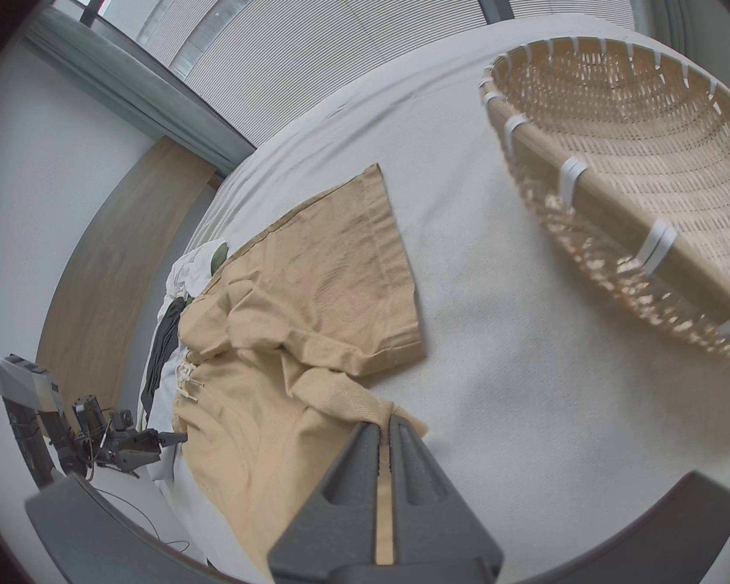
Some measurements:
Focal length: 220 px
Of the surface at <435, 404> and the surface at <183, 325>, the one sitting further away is the surface at <183, 325>.
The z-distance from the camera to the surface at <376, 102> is 15 in.
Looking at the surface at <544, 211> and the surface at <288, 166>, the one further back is the surface at <288, 166>.
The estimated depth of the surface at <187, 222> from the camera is 39 in.
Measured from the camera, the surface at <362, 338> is 6 in away.
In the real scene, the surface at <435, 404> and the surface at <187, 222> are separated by 55 in, point to point.
